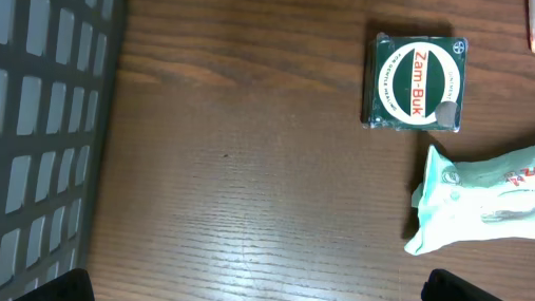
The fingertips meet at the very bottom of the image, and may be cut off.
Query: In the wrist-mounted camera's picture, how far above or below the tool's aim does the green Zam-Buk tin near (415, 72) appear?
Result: Up: 2.9 cm
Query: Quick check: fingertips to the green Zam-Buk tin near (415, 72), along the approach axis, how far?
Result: Approx. 16.6 cm
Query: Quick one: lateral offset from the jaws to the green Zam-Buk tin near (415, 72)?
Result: Right: 11.0 cm
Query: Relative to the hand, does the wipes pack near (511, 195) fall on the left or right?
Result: Right
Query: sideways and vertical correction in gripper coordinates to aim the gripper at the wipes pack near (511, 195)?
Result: Right: 17.0 cm, down: 4.3 cm
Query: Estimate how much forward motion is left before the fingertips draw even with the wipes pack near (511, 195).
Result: Approx. 12.3 cm
